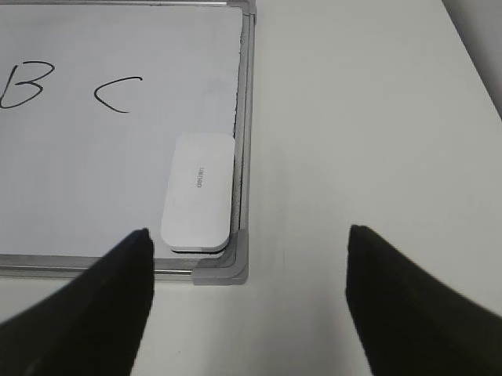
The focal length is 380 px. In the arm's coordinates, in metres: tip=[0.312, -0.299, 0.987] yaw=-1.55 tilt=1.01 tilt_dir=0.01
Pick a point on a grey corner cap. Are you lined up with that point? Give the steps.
Grey corner cap: pixel (227, 269)
Where the gripper would land if lowered vertically: (239, 357)
Gap right in the image ≈ -0.010 m
Gap up in the image ≈ 0.067 m
Image right, in the arm's axes = (cos(yaw), sin(yaw)) = (cos(-1.55), sin(-1.55)) = (0.021, -1.000)
Image up, in the arm's axes = (-sin(yaw), cos(yaw)) = (1.000, 0.021)
Move = gap right · image right + gap up · image up = -0.010 · (0.021, -1.000) + 0.067 · (1.000, 0.021) = (0.067, 0.011) m
Goal = tip + move = (0.312, -0.299) + (0.067, 0.011) = (0.379, -0.288) m
Length of the move = √(0.067² + 0.011²) = 0.068 m
Lined up (within 0.02 m)? 0.068 ≥ 0.02, so no
